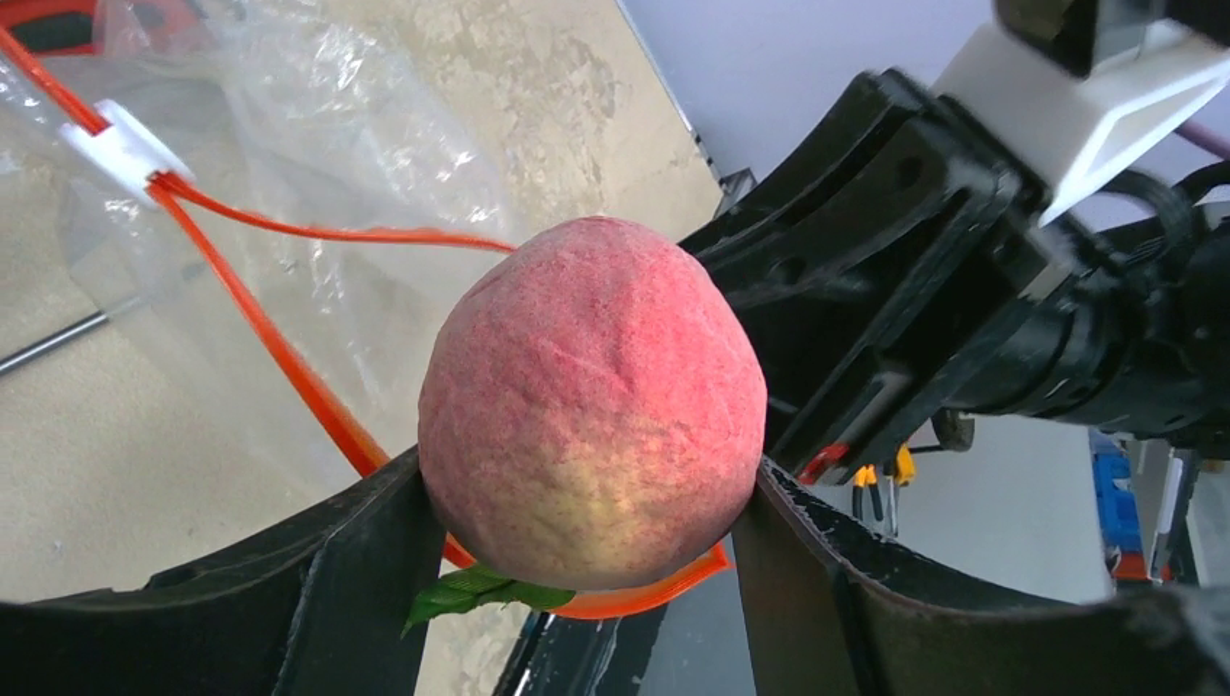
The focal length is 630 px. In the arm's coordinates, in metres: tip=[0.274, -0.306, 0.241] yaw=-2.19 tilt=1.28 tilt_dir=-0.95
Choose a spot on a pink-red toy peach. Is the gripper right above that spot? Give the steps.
Pink-red toy peach: pixel (592, 399)
Going straight down, the gripper lands at: (243, 493)
Offset right in the image ≈ -0.037 m (measured parallel to the ground, though from here the point appears right of the landing spot)
Offset up in the image ≈ 0.002 m
Image right, in the arm's axes = (cos(yaw), sin(yaw)) = (cos(-2.19), sin(-2.19)) = (-0.580, -0.814)
Image up, in the arm's axes = (-sin(yaw), cos(yaw)) = (0.814, -0.580)
Move = offset right × image right + offset up × image up = -0.037 × (-0.580, -0.814) + 0.002 × (0.814, -0.580) = (0.023, 0.029) m
Target = tip + move = (0.274, -0.306) + (0.023, 0.029) = (0.297, -0.277) m
Length of the move = √(0.023² + 0.029²) = 0.037 m
Lined up (within 0.02 m)? 0.037 ≥ 0.02, so no
